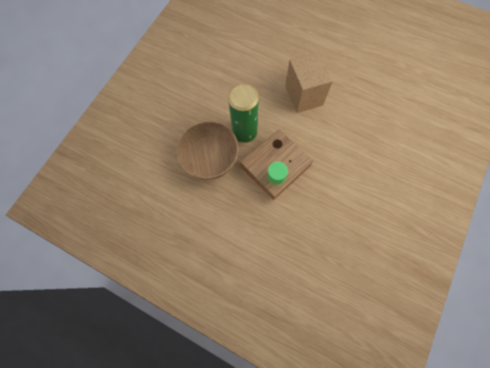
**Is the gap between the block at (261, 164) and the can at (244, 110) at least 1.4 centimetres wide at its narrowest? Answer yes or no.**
yes

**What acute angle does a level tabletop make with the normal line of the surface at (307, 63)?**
90 degrees

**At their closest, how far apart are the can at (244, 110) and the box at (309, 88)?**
9.4 centimetres

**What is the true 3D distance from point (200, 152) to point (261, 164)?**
13.1 centimetres

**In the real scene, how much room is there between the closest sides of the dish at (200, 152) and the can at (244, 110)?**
0.5 centimetres

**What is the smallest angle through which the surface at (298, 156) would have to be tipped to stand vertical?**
90 degrees

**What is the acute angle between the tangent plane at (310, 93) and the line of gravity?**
0 degrees

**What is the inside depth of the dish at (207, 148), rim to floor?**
3.5 centimetres

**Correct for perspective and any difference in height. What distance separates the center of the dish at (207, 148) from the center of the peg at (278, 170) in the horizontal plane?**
14.5 centimetres

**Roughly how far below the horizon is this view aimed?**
72 degrees

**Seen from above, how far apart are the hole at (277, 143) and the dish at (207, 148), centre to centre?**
13.8 centimetres

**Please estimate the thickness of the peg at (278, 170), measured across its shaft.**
3.5 centimetres

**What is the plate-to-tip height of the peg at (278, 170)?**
3.1 centimetres

